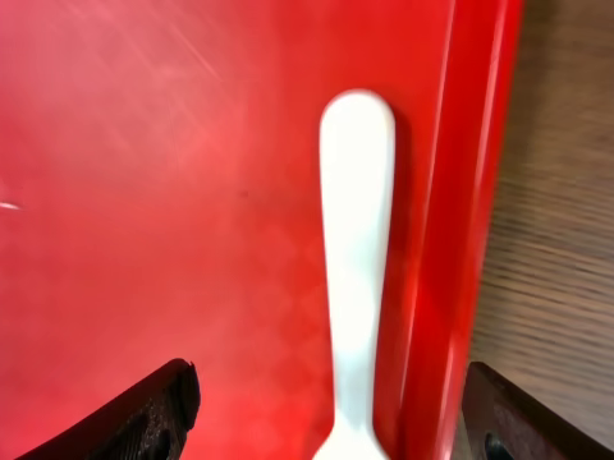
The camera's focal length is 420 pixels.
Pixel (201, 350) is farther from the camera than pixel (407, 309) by 2.2 centimetres.
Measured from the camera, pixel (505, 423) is 7.1 centimetres away.
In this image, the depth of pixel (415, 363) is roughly 13.1 centimetres.
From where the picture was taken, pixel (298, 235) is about 13.8 centimetres away.
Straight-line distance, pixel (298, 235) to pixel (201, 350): 5.8 centimetres.
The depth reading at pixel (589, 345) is 12.2 centimetres.
